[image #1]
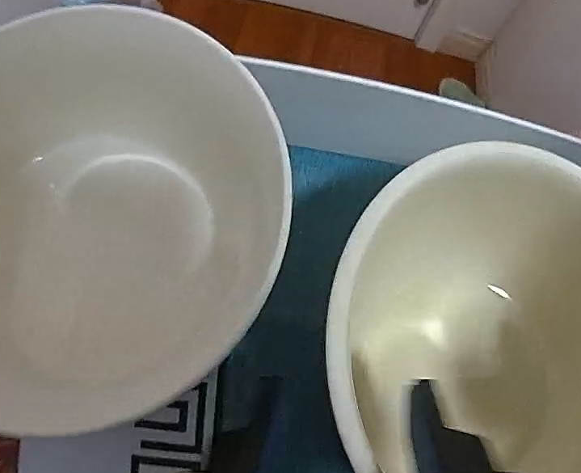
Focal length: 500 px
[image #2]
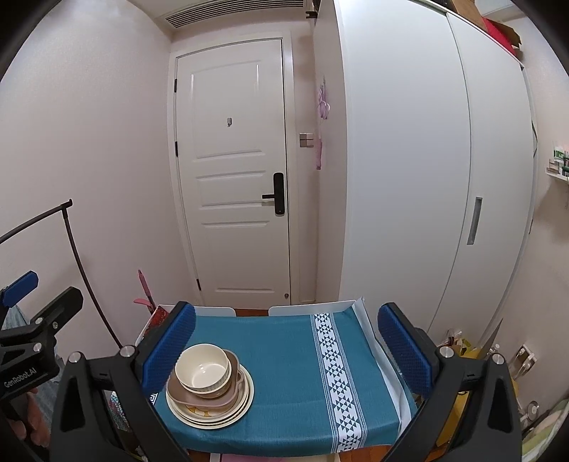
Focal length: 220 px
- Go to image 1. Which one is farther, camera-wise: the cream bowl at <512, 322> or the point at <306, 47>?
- The point at <306, 47>.
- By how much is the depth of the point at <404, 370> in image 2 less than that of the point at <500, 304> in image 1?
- 0.078 meters.
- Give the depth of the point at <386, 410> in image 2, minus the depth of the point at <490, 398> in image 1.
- 0.157 meters.
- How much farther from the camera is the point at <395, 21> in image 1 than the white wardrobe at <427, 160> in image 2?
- 0.580 meters.
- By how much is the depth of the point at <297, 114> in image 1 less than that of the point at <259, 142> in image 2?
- 0.979 meters.
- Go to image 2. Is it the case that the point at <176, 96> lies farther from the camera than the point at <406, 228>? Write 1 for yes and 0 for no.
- 1
